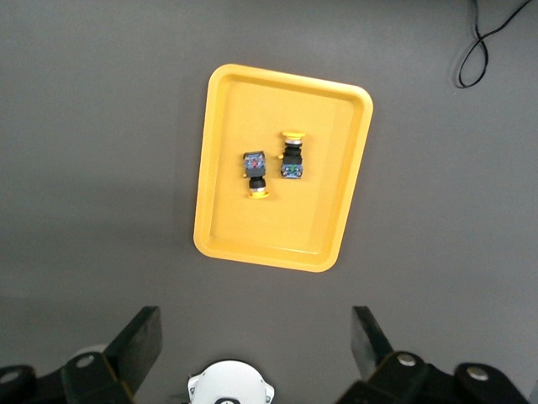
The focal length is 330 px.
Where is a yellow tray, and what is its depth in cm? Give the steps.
Position in the image: (290, 229)
Opposite edges: (263, 263), (294, 75)
Size in pixels = sqrt((294 - 263)^2 + (263 - 75)^2) = 191 px
Real size ≈ 33.4 cm
Depth = focal length * real size / size in pixels = 330 * 33.4 / 191 = 57.7 cm
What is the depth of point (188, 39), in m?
0.52
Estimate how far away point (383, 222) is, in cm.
60.8
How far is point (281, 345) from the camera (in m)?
0.69
